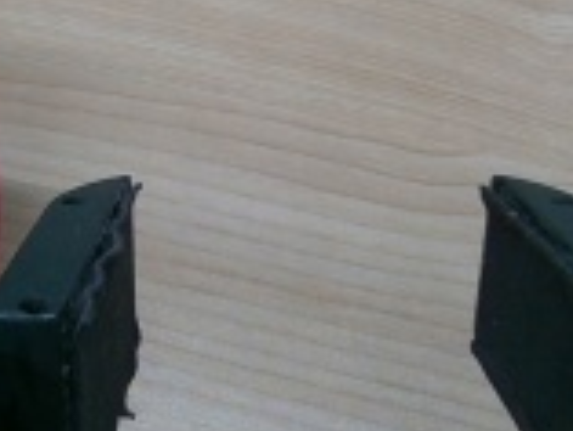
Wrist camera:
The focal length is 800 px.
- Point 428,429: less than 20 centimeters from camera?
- Yep
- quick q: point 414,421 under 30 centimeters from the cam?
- Yep
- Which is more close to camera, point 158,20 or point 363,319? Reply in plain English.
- It's point 363,319.
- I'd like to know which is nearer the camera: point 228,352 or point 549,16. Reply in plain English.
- Point 228,352.
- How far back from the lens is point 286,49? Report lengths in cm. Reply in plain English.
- Looks like 22.4 centimeters.
